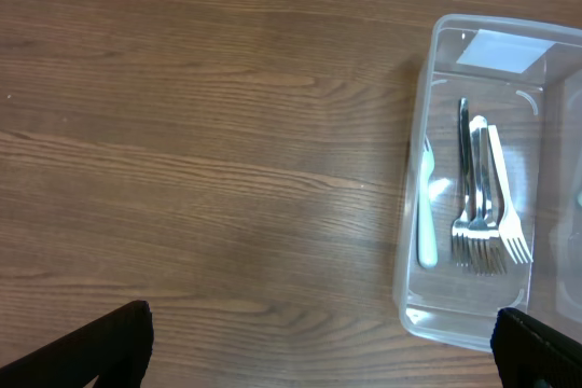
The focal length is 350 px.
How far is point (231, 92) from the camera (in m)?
0.441
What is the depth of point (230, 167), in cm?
42.9
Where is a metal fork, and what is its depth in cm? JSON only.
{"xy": [482, 231], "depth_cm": 41.1}
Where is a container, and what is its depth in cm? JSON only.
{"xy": [532, 70], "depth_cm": 41.2}
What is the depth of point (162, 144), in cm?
43.2
